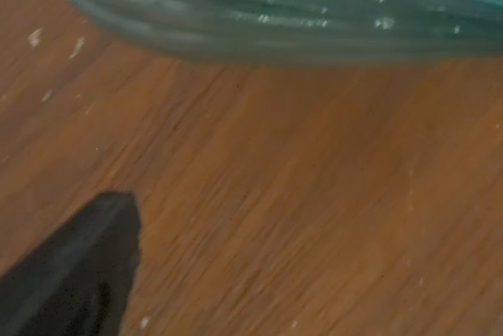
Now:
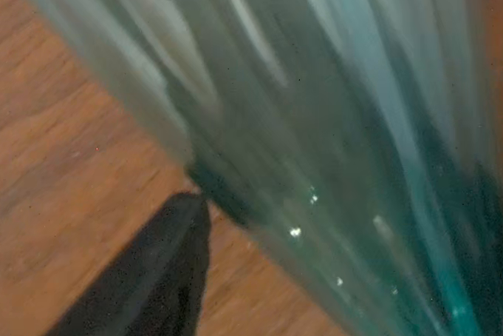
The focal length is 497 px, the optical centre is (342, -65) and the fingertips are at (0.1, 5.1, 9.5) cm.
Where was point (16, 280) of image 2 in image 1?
[115, 91]
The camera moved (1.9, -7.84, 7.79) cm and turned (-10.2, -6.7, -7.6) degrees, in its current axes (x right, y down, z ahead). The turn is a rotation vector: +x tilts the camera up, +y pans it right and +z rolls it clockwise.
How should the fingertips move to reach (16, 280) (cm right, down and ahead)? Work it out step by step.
Same point in image 1: (115, 91)
Lens distortion: small
Corrected for the turn = (115, 91) rotated by (10.2, 6.7, 7.6) degrees = (177, -31)
Disparity in y = -31 − 280 = -311 px
Pixels from centre = -31 − (-65) = 34 px
Depth = (focal length × move down − pixels from centre × move ahead) ÷ disparity = (497 × (-7.84) − 34 × 7.79) ÷ (-311) = (-3896.48 − 264.86) ÷ (-311) = -4161.34 ÷ (-311) = 13.4 cm
Right of the camera ≈ -8.9 cm
Down from the camera ≈ 8.7 cm
Offset = (right, down, depth) − fingertips = (-8.9, 8.7, 13.4) − (0.1, 5.1, 9.5) = (-9.0, 3.6, 3.9) cm
Is that point where the fingertips would close? no
